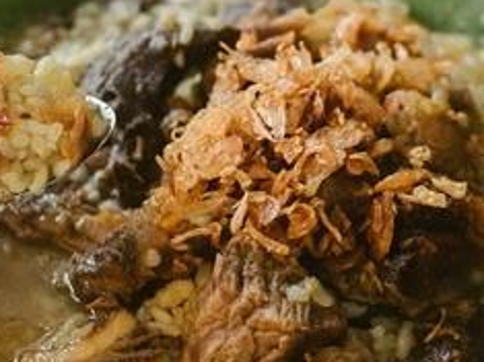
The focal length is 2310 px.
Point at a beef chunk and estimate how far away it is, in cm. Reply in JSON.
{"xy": [143, 101], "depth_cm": 59.1}
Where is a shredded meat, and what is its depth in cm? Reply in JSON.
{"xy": [256, 319], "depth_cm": 53.7}
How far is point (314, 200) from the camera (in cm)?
54.7
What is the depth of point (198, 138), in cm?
56.4
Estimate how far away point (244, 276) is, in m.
0.546
